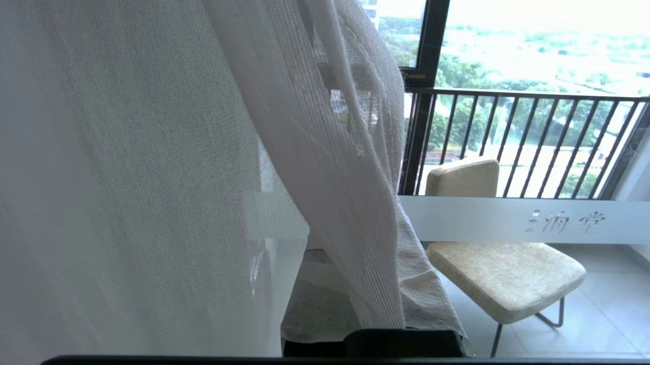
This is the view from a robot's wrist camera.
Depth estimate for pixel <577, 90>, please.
Approximately 1.98 m
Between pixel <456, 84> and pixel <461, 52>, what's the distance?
Approximately 0.18 m
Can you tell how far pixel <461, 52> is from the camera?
Approximately 1.85 m
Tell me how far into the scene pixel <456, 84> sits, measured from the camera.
Approximately 1.94 m
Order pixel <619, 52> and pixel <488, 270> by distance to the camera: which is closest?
Pixel <488, 270>
